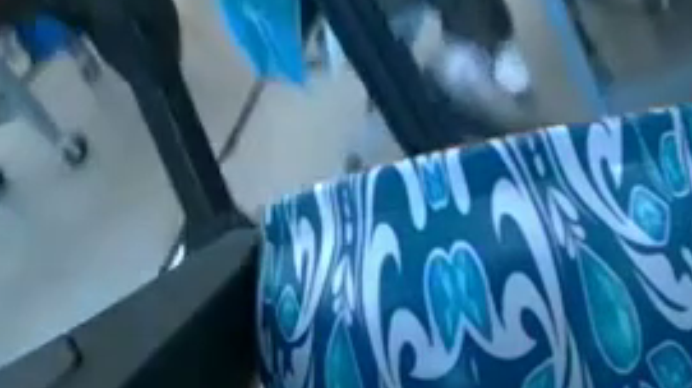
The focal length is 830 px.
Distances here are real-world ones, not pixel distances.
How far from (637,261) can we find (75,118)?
16.012 feet

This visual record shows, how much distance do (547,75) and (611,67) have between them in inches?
8.37

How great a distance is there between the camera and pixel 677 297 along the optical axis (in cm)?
7.6

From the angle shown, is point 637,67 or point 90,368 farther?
point 637,67

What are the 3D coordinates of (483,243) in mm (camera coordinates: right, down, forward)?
(13, 5, 77)

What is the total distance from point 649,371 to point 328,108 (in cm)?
329.8

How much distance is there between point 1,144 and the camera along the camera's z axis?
484.0 cm

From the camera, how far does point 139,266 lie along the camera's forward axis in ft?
10.28

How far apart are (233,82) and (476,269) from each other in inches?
160.57

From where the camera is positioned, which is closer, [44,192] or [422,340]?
[422,340]

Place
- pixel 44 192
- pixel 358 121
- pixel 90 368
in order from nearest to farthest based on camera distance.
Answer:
pixel 90 368 < pixel 358 121 < pixel 44 192

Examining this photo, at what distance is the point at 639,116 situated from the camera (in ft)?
0.27

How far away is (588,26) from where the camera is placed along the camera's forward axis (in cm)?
246.5

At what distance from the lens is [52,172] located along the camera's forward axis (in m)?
4.32

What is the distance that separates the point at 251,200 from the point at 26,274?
42.21 inches

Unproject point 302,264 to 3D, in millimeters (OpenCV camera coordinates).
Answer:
(-4, 7, 88)

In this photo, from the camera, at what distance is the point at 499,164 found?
78mm

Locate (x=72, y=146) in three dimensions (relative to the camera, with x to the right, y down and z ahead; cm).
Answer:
(-131.6, -23.9, 420.8)

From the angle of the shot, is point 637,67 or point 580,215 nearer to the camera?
point 580,215

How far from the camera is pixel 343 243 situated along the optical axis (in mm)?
84

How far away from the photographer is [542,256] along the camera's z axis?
0.08 meters

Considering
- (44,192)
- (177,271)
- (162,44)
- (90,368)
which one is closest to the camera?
(90,368)

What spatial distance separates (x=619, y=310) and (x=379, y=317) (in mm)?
23
